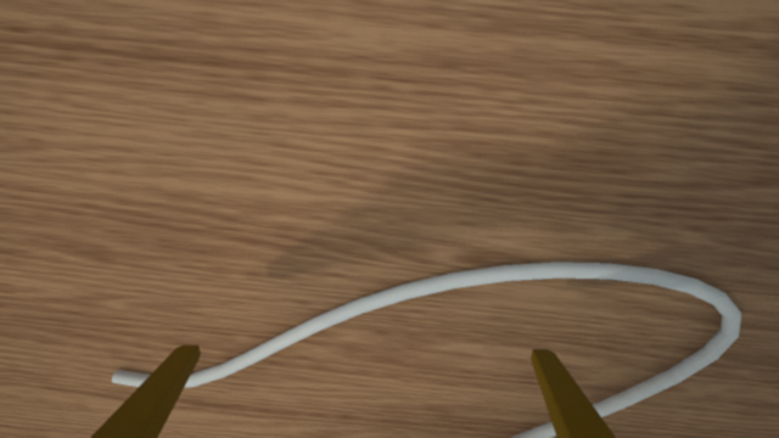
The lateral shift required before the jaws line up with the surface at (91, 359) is 11.3 centimeters left.
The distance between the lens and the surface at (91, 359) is 16.9 centimeters.
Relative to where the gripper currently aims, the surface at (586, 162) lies 6.3 centimeters right and 4.8 centimeters up.
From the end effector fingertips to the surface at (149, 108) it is 9.3 centimeters.
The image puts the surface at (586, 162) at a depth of 12.1 centimeters.
